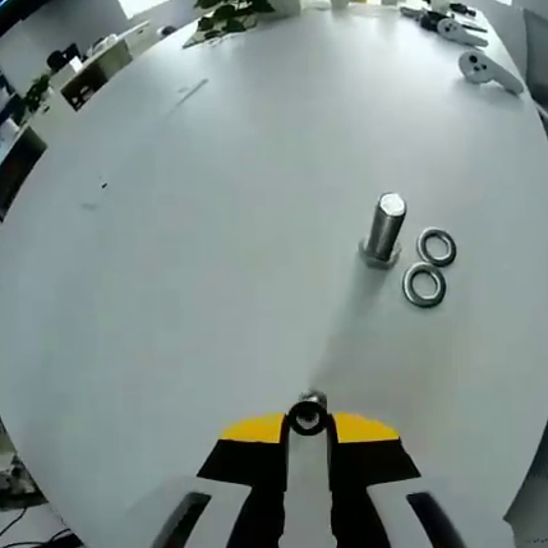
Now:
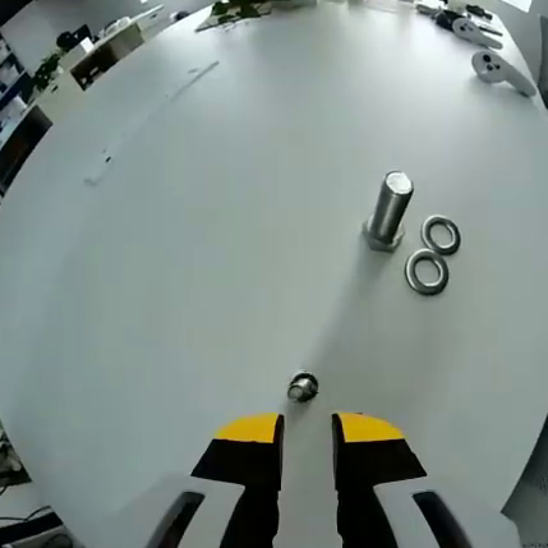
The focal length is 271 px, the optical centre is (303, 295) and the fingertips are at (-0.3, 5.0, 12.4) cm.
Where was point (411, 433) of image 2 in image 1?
[414, 439]
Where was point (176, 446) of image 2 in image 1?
[184, 454]
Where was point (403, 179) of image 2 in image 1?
[396, 200]
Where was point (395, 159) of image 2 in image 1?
[387, 173]
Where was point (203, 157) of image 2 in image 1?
[198, 179]
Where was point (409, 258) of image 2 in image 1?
[406, 273]
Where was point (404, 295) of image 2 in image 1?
[402, 309]
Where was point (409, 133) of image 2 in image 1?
[399, 144]
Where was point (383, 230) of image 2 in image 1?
[380, 249]
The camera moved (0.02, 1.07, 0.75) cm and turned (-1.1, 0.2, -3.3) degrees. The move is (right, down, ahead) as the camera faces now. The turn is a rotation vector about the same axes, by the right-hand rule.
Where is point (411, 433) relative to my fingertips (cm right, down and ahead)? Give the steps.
Match in image 1: (414, 439)
Lens distortion: too large to triangulate
Estimated depth: about 16.1 cm
Right of the camera: about 7.6 cm
Down from the camera: about 9.7 cm
Offset = (right, down, depth) - fingertips = (7.6, 9.7, 16.1) - (-0.3, 5.0, 12.4) = (7.9, 4.7, 3.7) cm
Between the fingers? no
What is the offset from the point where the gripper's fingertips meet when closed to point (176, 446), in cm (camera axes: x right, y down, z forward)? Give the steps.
Match in image 1: (184, 454)
Lens distortion: too large to triangulate
Estimated depth: about 17.3 cm
Right of the camera: about -10.0 cm
Down from the camera: about 11.9 cm
Offset = (right, down, depth) - fingertips = (-10.0, 11.9, 17.3) - (-0.3, 5.0, 12.4) = (-9.7, 6.9, 4.9) cm
Between the fingers? no
